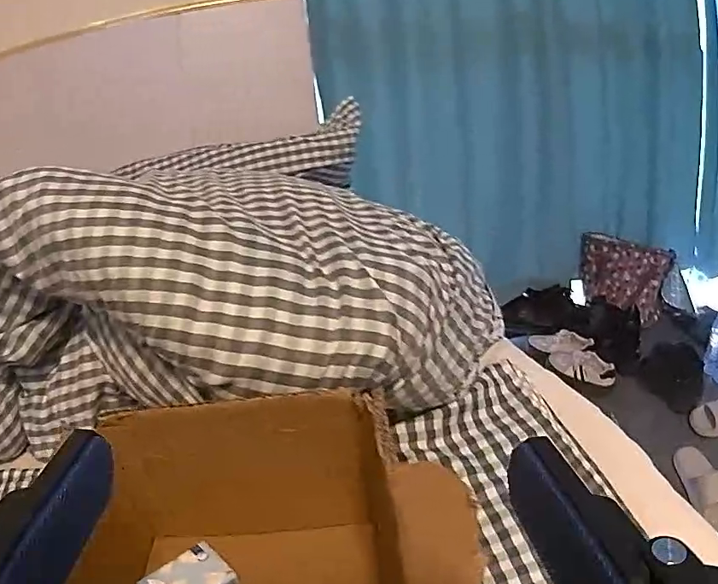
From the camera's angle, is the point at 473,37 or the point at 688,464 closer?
the point at 688,464

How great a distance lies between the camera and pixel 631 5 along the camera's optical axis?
1.496m

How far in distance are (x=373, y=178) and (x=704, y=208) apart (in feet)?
4.857

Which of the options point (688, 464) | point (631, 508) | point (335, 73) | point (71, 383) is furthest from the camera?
point (335, 73)

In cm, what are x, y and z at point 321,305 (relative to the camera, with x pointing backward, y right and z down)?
(-40.8, -2.9, 1.0)

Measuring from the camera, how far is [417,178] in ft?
5.173

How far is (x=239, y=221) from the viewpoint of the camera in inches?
17.91

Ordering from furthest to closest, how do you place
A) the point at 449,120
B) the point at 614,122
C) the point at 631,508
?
the point at 614,122 > the point at 449,120 > the point at 631,508

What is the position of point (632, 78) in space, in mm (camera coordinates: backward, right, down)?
(-1617, 1003, -760)

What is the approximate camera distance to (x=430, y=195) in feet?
5.291

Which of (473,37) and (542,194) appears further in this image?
(542,194)

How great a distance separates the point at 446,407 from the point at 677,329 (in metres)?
1.573

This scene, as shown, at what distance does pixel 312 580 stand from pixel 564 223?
1694mm

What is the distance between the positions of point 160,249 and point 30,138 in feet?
3.708

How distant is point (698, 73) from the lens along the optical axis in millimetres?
1660

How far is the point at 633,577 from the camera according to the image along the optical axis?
0.243ft

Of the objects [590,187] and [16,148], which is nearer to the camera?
[16,148]

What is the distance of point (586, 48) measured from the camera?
1539 millimetres

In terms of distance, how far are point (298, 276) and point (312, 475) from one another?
0.164m

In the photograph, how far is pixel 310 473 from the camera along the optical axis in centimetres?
41.3

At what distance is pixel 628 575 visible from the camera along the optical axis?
0.245 ft

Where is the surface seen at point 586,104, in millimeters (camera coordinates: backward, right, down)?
(-1631, 800, -642)

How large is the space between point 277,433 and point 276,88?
1.134m
